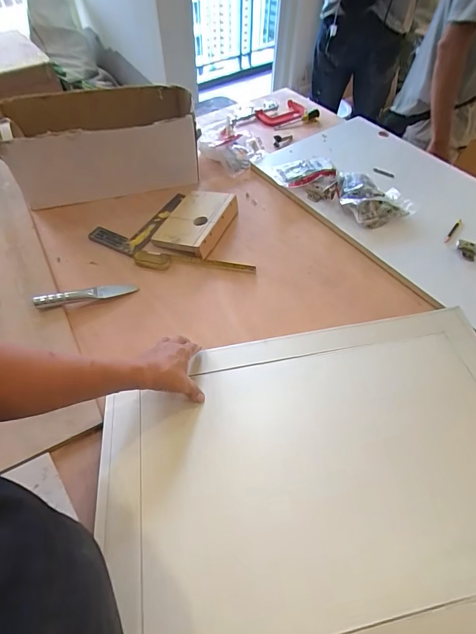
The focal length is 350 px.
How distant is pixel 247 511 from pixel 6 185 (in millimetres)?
1092

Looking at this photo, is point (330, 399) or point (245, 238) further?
point (245, 238)

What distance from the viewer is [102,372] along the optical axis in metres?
0.471

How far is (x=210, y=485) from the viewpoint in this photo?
0.547 m

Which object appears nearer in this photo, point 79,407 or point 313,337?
point 79,407

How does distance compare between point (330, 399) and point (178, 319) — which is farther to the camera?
point (178, 319)

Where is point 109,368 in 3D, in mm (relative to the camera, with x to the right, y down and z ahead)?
(-175, 71, 479)

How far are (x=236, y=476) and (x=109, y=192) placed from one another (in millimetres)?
772

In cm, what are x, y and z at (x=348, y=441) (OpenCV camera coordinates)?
(18.9, 21.2, 60.2)

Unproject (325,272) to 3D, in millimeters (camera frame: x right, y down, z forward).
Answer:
(203, -104, 815)

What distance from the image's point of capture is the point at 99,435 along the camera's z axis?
1.940 feet

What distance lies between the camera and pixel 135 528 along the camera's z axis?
0.497m

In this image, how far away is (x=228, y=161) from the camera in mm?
1050

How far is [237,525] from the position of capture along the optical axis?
514 millimetres

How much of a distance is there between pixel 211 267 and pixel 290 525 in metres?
0.524

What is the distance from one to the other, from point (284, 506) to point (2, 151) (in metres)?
0.935

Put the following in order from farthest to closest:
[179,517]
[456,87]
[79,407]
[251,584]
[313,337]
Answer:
[456,87], [313,337], [79,407], [179,517], [251,584]

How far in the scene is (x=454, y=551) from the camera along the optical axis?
0.485 meters

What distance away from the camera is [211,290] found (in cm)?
75.5

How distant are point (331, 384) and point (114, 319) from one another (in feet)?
1.456

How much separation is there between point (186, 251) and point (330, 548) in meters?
0.620

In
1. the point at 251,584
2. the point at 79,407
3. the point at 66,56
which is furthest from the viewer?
the point at 66,56

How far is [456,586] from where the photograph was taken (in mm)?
453
